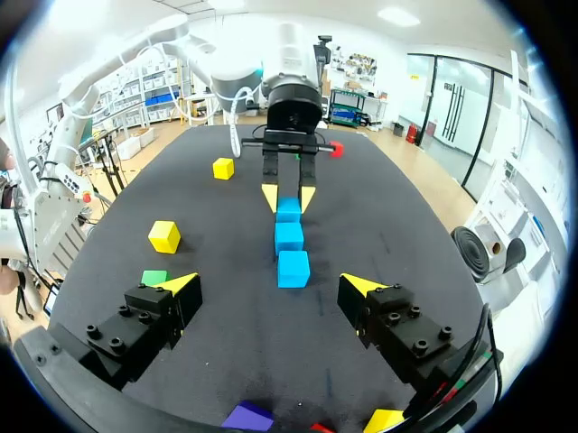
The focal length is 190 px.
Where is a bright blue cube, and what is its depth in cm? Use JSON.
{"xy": [293, 272], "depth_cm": 18.0}
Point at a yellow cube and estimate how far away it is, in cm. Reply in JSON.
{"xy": [163, 236], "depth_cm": 19.9}
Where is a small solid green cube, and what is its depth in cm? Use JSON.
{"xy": [151, 277], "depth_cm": 15.5}
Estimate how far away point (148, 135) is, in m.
2.493
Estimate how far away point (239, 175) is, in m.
0.368
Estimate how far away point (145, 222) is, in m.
0.255
